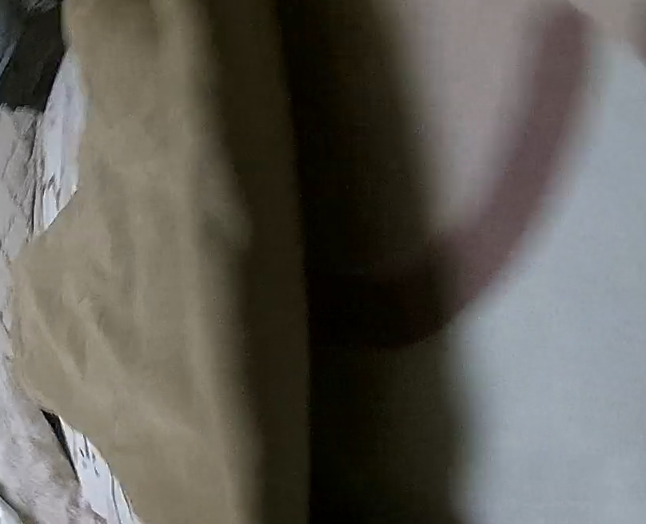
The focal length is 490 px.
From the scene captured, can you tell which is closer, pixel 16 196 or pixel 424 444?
pixel 424 444

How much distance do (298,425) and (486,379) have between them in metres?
0.030

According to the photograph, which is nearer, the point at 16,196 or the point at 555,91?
the point at 555,91

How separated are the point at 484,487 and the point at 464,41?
2.78 inches

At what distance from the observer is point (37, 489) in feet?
1.873

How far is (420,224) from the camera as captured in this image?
3.21 inches

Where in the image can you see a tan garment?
(184, 242)

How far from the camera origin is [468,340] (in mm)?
74

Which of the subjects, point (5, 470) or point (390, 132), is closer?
point (390, 132)

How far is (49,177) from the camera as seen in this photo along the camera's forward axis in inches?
24.50

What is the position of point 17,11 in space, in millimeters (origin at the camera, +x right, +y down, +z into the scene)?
(-347, -332, 461)

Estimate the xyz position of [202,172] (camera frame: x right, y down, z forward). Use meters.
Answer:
(-0.018, -0.014, 0.073)

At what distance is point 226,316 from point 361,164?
40mm

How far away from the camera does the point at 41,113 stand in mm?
742

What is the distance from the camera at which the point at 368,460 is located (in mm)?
91

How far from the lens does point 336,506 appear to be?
9.9cm

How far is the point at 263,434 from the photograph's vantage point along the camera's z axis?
0.071m

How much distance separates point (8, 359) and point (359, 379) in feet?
2.728
